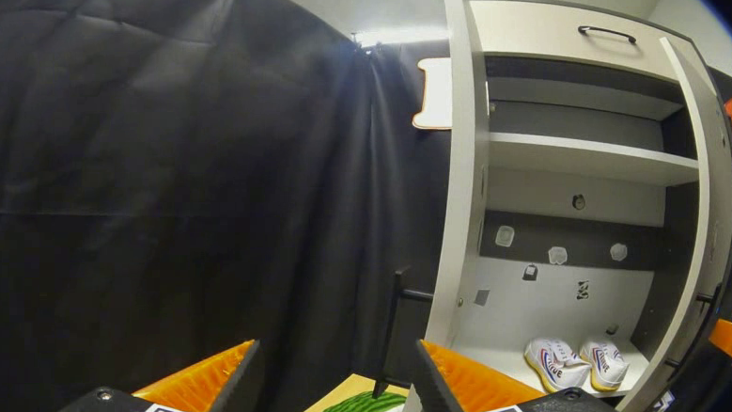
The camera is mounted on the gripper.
Prompt: The spot at pixel (142, 332) — depth? Use cm.
Response: 37.1 centimeters

Prompt: The spot at pixel (270, 196) — depth? Use cm.
Response: 64.4 centimeters

Prompt: The spot at pixel (559, 94) — depth? Use cm.
Response: 49.9 centimeters

Prompt: The spot at pixel (161, 173) — depth? Use cm.
Response: 41.2 centimeters

